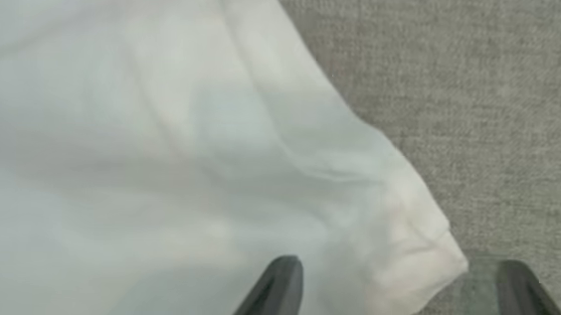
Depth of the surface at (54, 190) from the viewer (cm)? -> about 11.2 centimetres
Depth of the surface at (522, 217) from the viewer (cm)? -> about 10.5 centimetres
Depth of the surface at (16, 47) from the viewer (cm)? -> about 11.0 centimetres
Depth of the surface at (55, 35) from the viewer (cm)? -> about 11.0 centimetres
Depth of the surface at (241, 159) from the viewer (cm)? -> about 10.8 centimetres
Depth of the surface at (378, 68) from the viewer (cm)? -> about 10.8 centimetres
